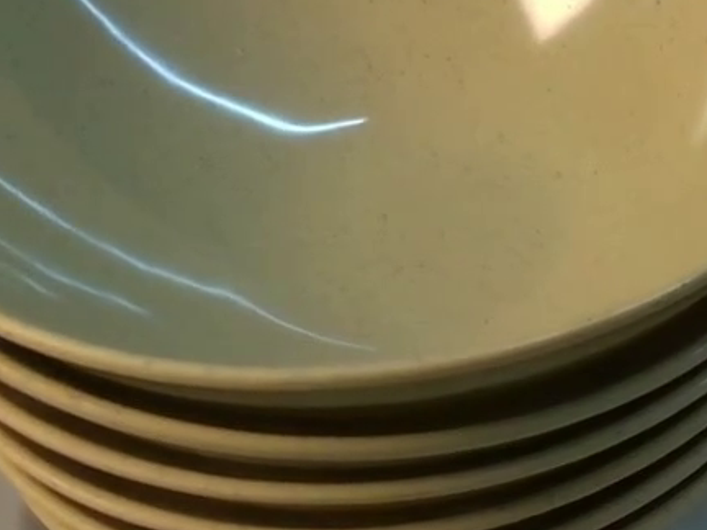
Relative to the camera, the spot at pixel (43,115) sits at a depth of 15 inches.
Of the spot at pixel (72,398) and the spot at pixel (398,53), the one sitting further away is the spot at pixel (398,53).
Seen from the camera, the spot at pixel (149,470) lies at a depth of 11 inches.
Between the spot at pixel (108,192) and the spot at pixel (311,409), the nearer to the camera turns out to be the spot at pixel (311,409).
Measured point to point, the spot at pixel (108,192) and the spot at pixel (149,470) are 4 inches apart.
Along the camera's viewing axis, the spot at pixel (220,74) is 16 inches out.
